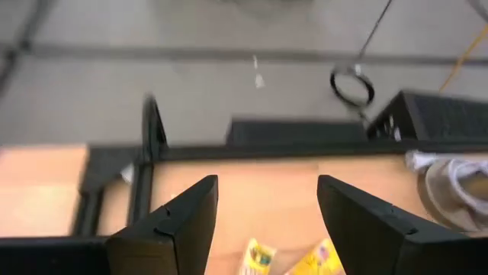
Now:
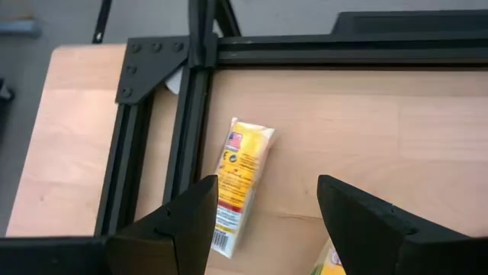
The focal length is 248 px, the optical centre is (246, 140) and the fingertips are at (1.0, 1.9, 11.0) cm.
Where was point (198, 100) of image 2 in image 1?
[146, 185]
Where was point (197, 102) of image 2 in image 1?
[146, 186]
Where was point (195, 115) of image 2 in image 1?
[145, 195]
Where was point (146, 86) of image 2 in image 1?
[105, 177]
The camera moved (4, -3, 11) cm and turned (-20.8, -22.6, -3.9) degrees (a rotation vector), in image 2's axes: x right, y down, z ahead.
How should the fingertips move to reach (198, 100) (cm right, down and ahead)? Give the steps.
Same point in image 1: (146, 185)
Lens distortion: small
Corrected for the turn = (146, 185) rotated by (20.8, 22.6, 3.9) degrees = (250, 90)
Parallax in x = 250 - 198 = 52 px
Pixels from centre = 250 - 246 = 4 px
Depth = (focal length × move right - pixels from centre × move ahead) / parallax = (248 × 4 - 4 × 11) / 52 = (992 - 44) / 52 = 948 / 52 = 18.2 cm
Right of the camera = (x - centre x) × depth / focal length = (198 - 246) × 18.2 / 248 = -3.5 cm
Down from the camera = (y - centre y) × depth / focal length = (100 - 140) × 18.2 / 248 = -2.9 cm
Offset = (right, down, depth) - fingertips = (-3.5, -2.9, 18.2) - (1.0, 1.9, 11.0) = (-4.5, -4.8, 7.2) cm
Between the fingers? no
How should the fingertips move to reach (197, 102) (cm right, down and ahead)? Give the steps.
Same point in image 1: (146, 186)
Lens distortion: small
Corrected for the turn = (146, 186) rotated by (20.8, 22.6, 3.9) degrees = (250, 91)
Parallax in x = 250 - 197 = 53 px
Pixels from centre = 250 - 246 = 4 px
Depth = (focal length × move right - pixels from centre × move ahead) / parallax = (248 × 4 - 4 × 11) / 53 = (992 - 44) / 53 = 948 / 53 = 17.9 cm
Right of the camera = (x - centre x) × depth / focal length = (197 - 246) × 17.9 / 248 = -3.5 cm
Down from the camera = (y - centre y) × depth / focal length = (102 - 140) × 17.9 / 248 = -2.7 cm
Offset = (right, down, depth) - fingertips = (-3.5, -2.7, 17.9) - (1.0, 1.9, 11.0) = (-4.5, -4.6, 6.9) cm
Between the fingers? no
